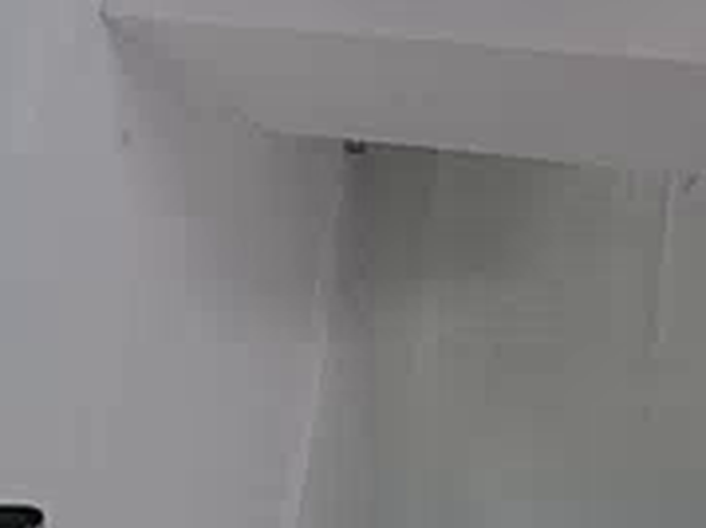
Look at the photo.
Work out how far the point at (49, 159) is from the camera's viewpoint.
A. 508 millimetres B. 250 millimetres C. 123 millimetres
A

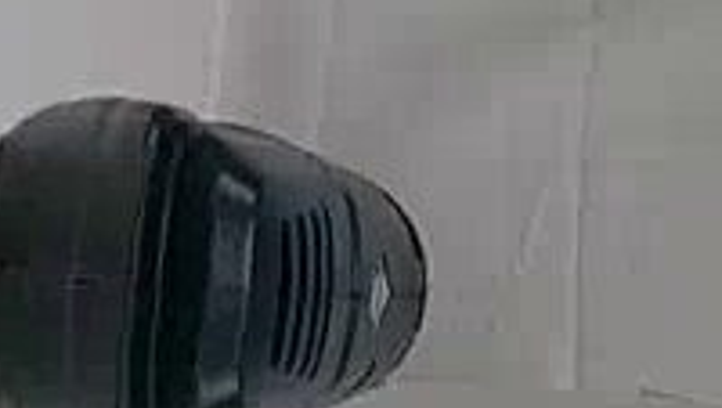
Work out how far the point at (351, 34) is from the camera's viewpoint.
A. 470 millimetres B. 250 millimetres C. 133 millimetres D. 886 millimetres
D

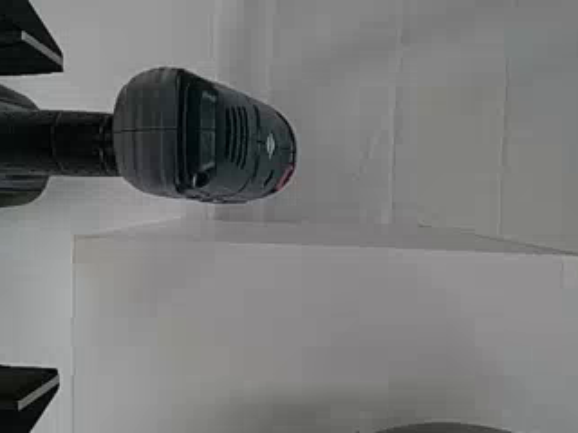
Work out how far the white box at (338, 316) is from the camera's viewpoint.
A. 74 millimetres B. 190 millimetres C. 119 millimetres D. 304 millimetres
D

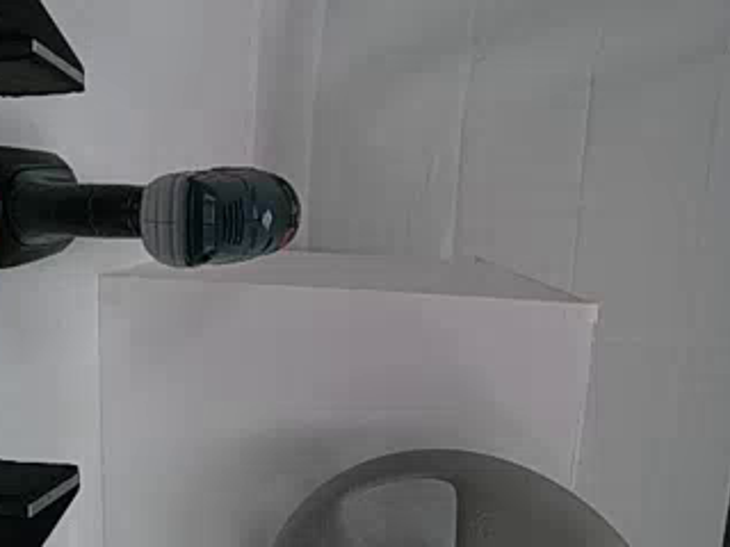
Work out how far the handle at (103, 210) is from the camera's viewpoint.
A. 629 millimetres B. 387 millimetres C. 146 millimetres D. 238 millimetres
D

